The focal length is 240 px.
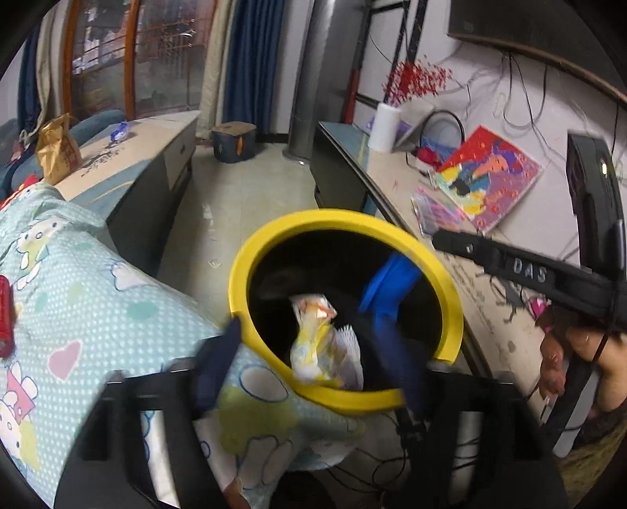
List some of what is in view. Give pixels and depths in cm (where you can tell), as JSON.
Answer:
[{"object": "yellow-rimmed bin", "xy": [341, 219], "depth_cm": 34.2}, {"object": "yellow snack bag", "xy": [321, 345]}]

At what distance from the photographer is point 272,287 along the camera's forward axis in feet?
1.100

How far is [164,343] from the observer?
12.0 cm

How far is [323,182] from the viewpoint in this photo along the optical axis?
3.535 ft

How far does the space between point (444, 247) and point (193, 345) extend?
7.67 inches

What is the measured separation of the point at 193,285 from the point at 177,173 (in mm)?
603

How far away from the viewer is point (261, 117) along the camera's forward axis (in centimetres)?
167.6

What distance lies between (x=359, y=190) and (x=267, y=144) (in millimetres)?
1485

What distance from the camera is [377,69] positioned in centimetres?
116.1

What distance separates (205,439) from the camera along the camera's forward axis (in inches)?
3.40

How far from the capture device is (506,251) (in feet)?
0.347

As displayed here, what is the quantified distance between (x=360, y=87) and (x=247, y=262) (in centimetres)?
177.0

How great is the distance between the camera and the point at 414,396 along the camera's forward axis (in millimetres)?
67

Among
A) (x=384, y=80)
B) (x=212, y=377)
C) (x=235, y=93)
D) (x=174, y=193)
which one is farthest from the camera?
(x=235, y=93)

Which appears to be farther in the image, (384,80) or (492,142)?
(384,80)

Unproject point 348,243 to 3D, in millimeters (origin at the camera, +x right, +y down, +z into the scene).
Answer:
(55, -21, 360)

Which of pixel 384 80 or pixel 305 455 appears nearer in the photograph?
pixel 305 455

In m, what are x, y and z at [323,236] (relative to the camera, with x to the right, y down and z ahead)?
(0.017, -0.031, 0.349)
